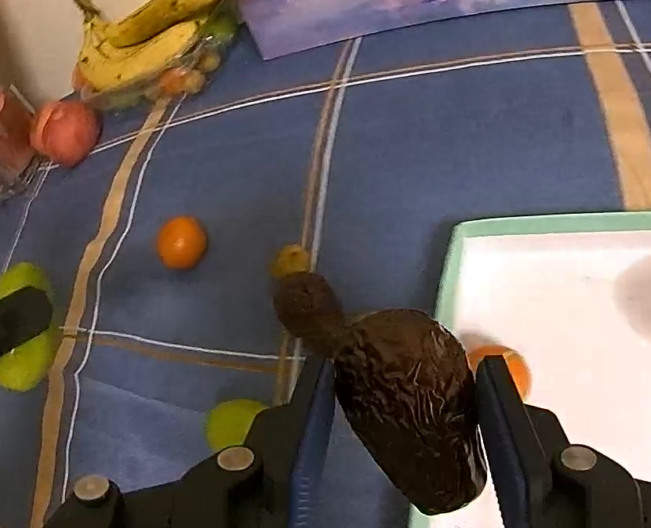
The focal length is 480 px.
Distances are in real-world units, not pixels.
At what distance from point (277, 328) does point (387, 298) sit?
7.2 cm

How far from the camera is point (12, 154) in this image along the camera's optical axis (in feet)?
1.787

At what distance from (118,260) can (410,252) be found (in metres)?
0.259

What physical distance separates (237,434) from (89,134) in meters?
0.431

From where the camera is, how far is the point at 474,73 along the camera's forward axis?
32.2 cm

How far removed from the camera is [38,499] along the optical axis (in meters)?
0.315

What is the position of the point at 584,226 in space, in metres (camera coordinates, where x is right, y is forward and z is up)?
(0.130, 0.217, 0.018)

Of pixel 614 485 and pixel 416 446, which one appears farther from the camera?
pixel 416 446

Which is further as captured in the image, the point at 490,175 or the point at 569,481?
the point at 490,175

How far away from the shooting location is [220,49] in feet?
1.553

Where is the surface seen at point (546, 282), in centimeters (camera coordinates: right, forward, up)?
(11.5, 23.3, -1.0)

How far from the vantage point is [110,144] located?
0.510m

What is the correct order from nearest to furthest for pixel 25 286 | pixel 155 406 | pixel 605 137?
pixel 25 286 < pixel 605 137 < pixel 155 406

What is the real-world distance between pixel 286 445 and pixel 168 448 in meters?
0.241

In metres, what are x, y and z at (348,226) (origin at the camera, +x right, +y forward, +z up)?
(0.015, 0.304, 0.024)

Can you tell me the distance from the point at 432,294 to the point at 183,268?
190 mm

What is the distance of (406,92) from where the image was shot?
1.112ft

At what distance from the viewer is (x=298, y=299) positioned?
0.265 metres

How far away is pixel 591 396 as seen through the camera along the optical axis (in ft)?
0.646

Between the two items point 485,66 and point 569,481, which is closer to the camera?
point 569,481

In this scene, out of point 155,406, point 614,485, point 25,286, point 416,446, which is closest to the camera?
point 614,485

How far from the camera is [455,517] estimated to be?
200 millimetres

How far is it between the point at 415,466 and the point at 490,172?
0.213m
